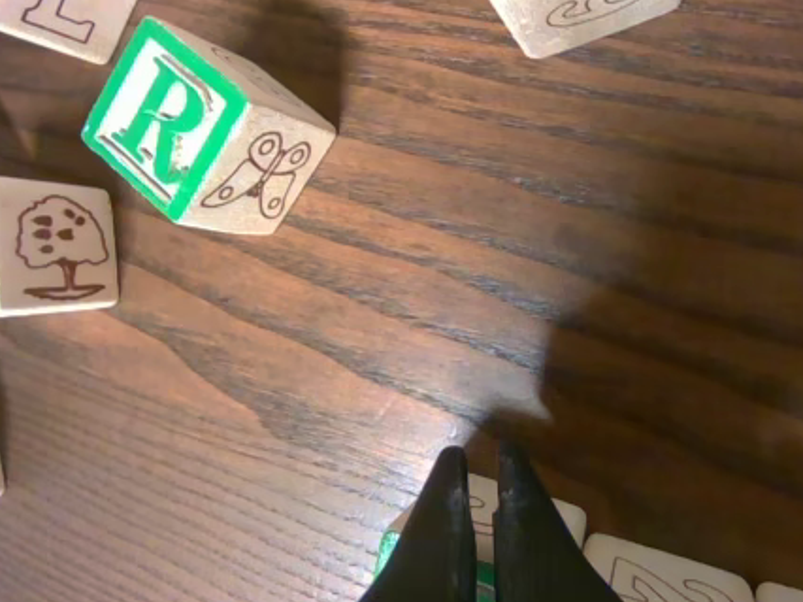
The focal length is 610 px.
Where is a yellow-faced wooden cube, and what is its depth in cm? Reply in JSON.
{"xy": [6, 238], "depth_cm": 12.9}
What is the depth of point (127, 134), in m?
0.114
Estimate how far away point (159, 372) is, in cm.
15.2
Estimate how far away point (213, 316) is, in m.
0.146
